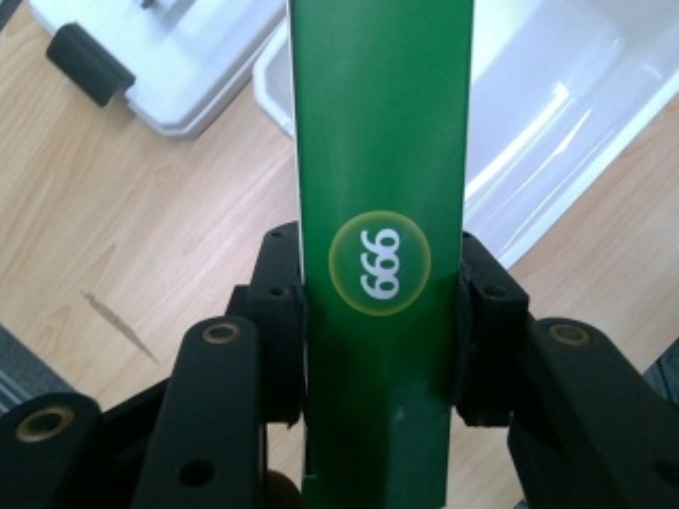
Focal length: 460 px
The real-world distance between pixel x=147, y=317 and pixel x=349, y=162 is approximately 364 mm.
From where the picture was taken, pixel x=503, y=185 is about 371 mm away.
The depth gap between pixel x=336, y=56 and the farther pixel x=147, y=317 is 318 mm.
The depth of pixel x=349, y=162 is 79 mm.
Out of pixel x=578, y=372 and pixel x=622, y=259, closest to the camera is pixel x=578, y=372.
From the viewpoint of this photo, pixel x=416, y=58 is 75 mm away.
